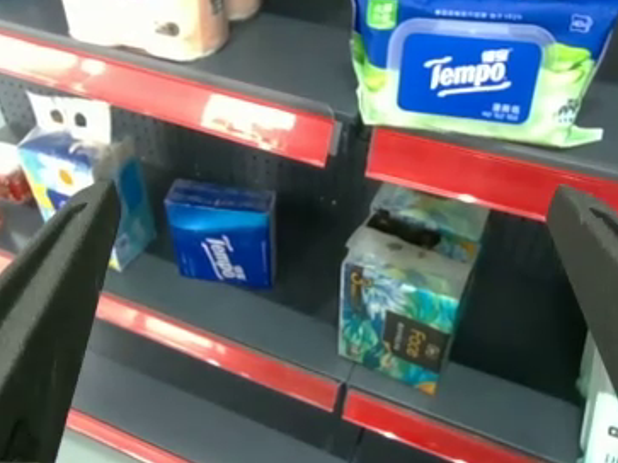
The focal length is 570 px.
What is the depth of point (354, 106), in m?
0.451
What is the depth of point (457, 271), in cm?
59.3
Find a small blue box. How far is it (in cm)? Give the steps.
Location: (218, 215)
Edges: (170, 227), (273, 241)
Span in pixels = √((273 - 170)² + (241 - 227)²) = 104 px
True span ≈ 14.1 cm
Depth = focal length · true span / span in pixels = 570 · 14.1 / 104 = 77.3 cm
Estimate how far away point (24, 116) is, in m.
1.114
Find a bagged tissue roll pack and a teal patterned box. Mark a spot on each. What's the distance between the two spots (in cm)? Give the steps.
Bagged tissue roll pack: at (475, 57), depth ≈ 39.5 cm
Teal patterned box: at (404, 283), depth ≈ 59.1 cm
Difference across the image ≈ 17.9 cm
Depth difference = 59.1 - 39.5 = 19.6 cm
Total distance = √(difference across the image² + depth difference²) = √(17.9² + 19.6²) = 26.5 cm
